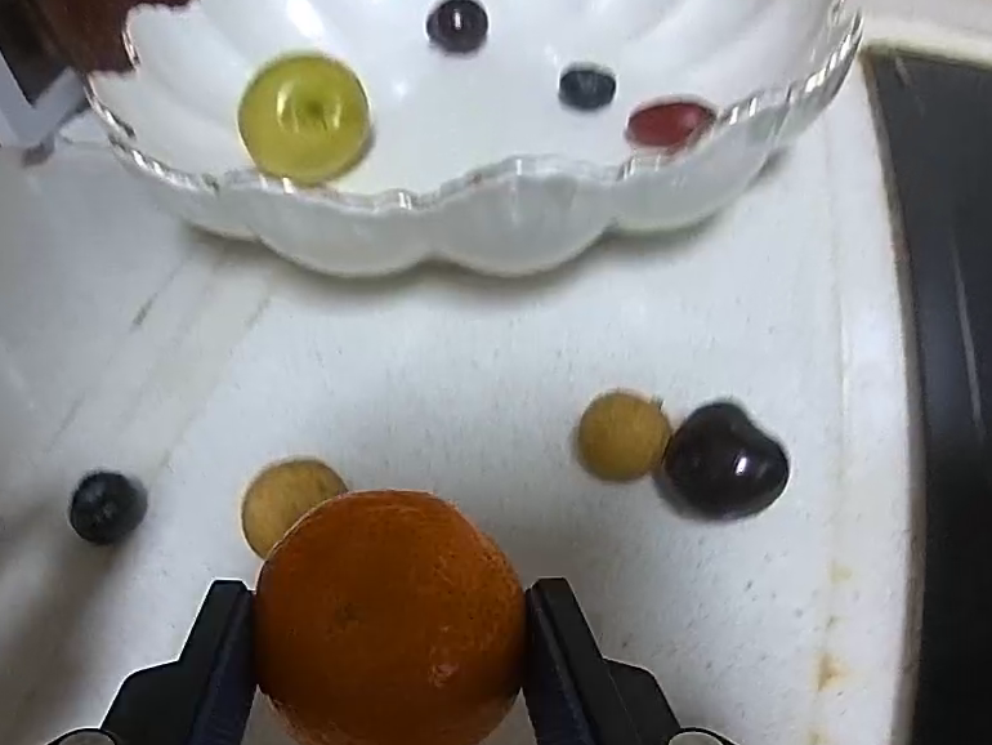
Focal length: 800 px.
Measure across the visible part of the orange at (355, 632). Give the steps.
Physical span ≈ 3.9 cm
Edge pixels: (255, 632), (523, 632)
Span in pixels = 523 − 255 = 268 px
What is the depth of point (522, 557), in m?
0.188
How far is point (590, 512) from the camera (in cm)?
19.1
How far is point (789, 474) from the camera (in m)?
0.166
